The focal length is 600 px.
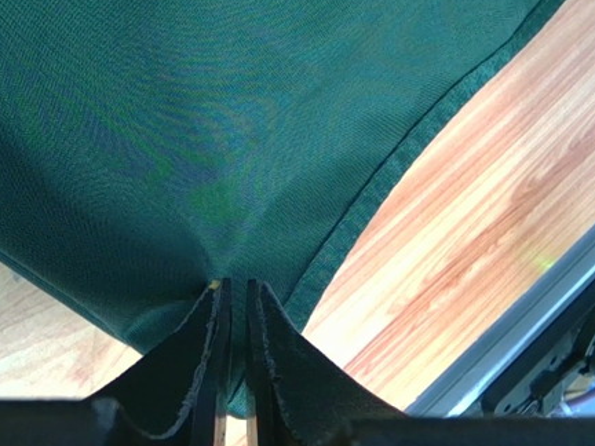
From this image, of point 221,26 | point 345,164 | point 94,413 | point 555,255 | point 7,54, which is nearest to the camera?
point 94,413

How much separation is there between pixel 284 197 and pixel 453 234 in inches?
4.05

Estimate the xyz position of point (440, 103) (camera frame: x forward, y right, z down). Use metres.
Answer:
(0.194, 0.045, -0.038)

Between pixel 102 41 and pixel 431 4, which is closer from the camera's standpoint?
pixel 102 41

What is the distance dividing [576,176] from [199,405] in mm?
263

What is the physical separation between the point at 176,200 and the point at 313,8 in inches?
2.30

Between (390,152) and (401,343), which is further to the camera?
(401,343)

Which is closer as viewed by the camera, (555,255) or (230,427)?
(230,427)

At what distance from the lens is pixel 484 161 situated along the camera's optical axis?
236 mm

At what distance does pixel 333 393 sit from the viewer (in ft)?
0.265

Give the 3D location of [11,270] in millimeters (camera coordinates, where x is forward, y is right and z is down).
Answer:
(132, -66, 11)

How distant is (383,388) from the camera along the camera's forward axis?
0.271 meters

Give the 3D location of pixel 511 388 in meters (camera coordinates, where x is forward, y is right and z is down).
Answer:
(0.343, 0.118, 0.092)

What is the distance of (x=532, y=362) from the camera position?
13.65 inches

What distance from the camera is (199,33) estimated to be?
131mm

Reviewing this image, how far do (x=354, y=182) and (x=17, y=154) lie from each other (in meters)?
0.102

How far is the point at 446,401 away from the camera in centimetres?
32.0

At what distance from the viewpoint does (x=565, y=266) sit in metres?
0.336

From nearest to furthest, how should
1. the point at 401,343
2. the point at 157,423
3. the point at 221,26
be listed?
the point at 157,423 → the point at 221,26 → the point at 401,343

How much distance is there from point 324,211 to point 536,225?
15.0 centimetres

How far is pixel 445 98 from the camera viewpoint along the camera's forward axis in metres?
0.194

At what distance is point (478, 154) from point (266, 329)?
0.495ft

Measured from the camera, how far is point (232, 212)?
16.0 centimetres
